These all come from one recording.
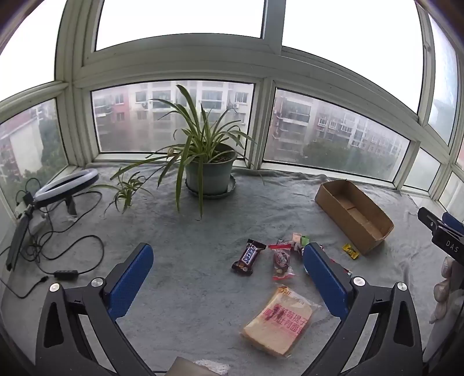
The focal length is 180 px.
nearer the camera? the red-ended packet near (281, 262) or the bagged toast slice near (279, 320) The bagged toast slice
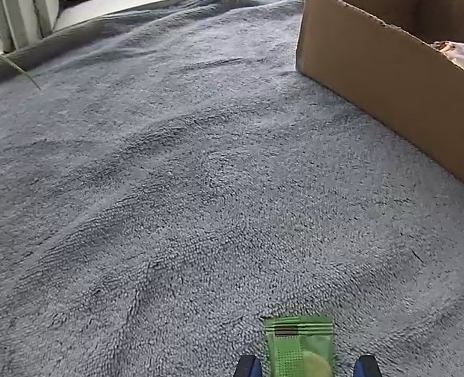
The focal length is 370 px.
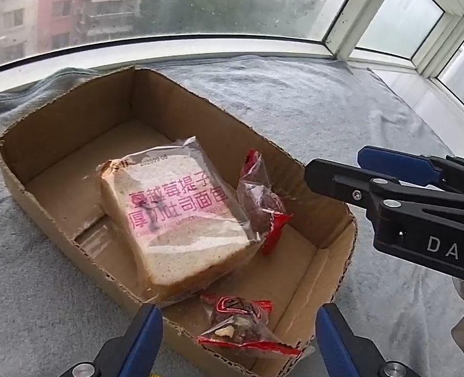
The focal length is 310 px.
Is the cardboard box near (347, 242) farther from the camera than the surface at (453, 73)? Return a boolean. False
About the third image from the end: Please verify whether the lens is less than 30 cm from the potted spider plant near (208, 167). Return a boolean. False
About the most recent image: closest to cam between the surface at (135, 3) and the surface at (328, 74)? The surface at (135, 3)
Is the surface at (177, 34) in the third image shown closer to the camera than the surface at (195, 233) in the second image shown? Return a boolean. False
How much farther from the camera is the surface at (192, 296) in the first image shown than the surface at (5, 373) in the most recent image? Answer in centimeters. 13.2 cm
